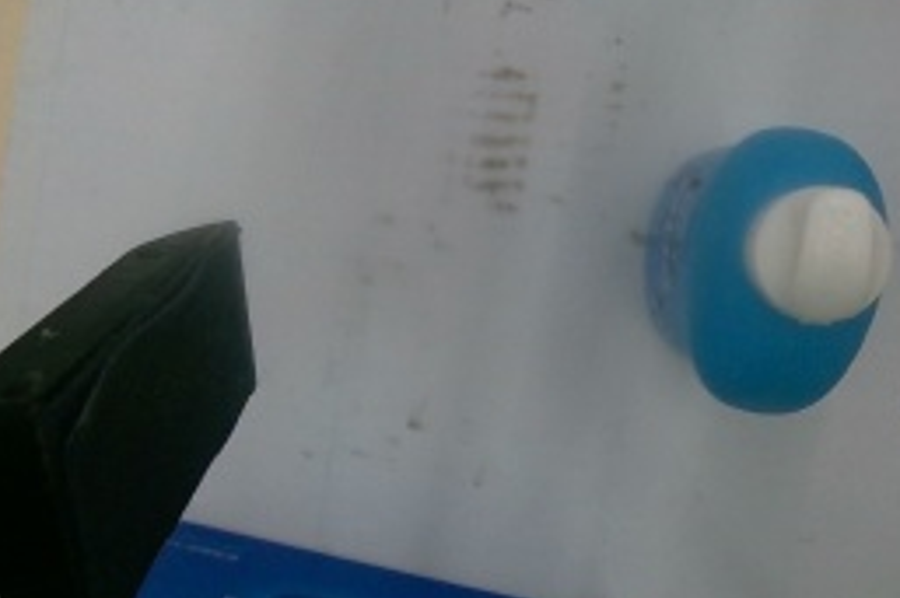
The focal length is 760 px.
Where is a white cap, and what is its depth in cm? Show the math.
Pixel: (817, 246)
Edge pixels: (772, 204), (871, 303)
Apparent size = sqrt((871 - 772)**2 + (303 - 204)**2) = 140 px
Physical size ~ 3.3 cm
Depth = focal length * physical size / apparent size = 760 * 3.3 / 140 = 17.9 cm
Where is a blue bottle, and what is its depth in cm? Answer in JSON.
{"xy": [768, 236], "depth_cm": 18.5}
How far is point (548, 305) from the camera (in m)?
0.377
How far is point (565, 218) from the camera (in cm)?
37.7
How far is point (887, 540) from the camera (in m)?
0.358
